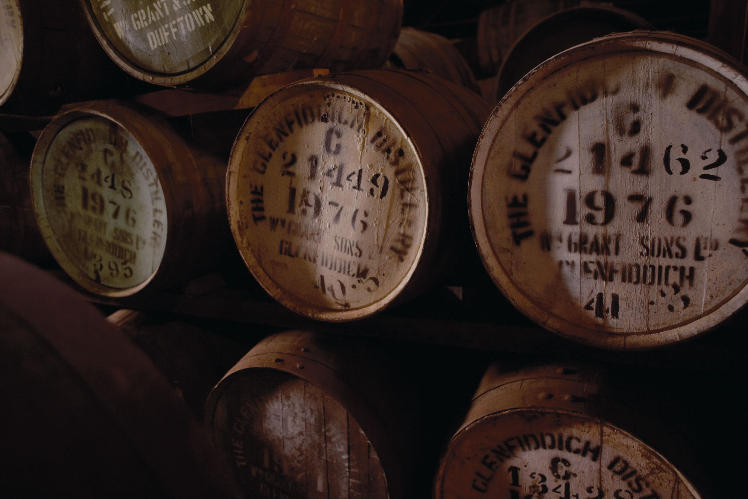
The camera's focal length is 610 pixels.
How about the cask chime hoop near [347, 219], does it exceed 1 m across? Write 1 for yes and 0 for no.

0

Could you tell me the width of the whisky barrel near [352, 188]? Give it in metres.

0.65

